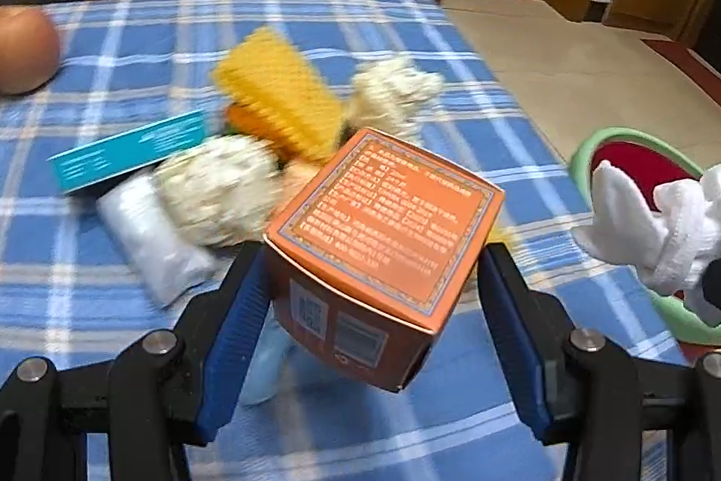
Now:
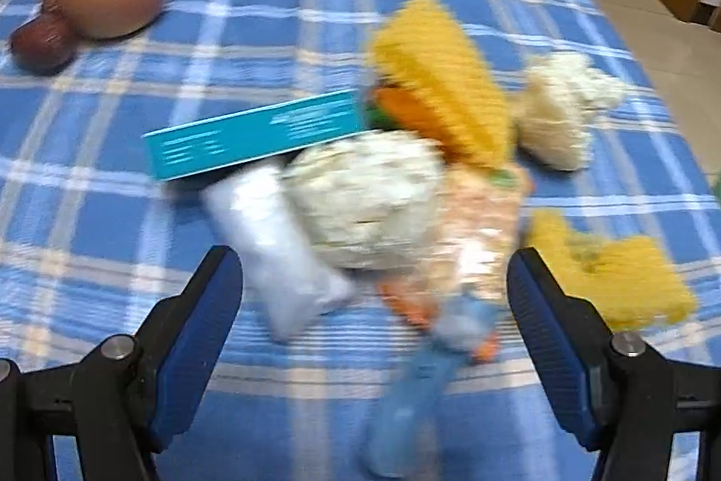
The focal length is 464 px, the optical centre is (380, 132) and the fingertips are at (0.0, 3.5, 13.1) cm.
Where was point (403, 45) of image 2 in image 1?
[240, 70]
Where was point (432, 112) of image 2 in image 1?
[265, 120]
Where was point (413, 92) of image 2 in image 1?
[248, 106]
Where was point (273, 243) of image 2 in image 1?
[148, 230]
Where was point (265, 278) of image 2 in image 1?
[142, 257]
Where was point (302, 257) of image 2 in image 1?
[170, 238]
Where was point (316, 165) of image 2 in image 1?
[174, 167]
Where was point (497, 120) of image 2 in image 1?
[328, 121]
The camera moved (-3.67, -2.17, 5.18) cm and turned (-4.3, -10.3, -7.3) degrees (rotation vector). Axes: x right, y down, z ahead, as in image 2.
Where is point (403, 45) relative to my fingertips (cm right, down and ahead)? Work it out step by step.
Same point in image 1: (240, 70)
Lens distortion: too large to triangulate
Depth by eye: about 19.6 cm
Right of the camera = (x - centre x) * depth / focal length = (403 - 380) * 19.6 / 464 = 1.0 cm
Down from the camera = (y - centre y) * depth / focal length = (45 - 132) * 19.6 / 464 = -3.7 cm
Offset = (right, down, depth) - fingertips = (1.0, -3.7, 19.6) - (0.0, 3.5, 13.1) = (1.0, -7.2, 6.5) cm
Between the fingers? no
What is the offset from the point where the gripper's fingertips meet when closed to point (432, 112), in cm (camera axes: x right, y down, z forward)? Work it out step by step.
Same point in image 1: (265, 120)
Lens distortion: small
Corrected for the turn = (265, 120) rotated by (4.3, 10.3, 7.3) degrees = (355, 77)
Parallax in x = 355 - 432 = -77 px
Pixels from centre = 355 - 380 = -25 px
Depth = (focal length * move right - pixels from centre * move ahead) / parallax = (464 * (-3.67) - (-25) * 5.18) / (-77) = (-1702.88 - (-129.5)) / (-77) = -1573.38 / (-77) = 20.4 cm
Right of the camera = (x - centre x) * depth / focal length = (432 - 380) * 20.4 / 464 = 2.3 cm
Down from the camera = (y - centre y) * depth / focal length = (112 - 132) * 20.4 / 464 = -0.9 cm
Offset = (right, down, depth) - fingertips = (2.3, -0.9, 20.4) - (0.0, 3.5, 13.1) = (2.3, -4.4, 7.3) cm
Between the fingers? no
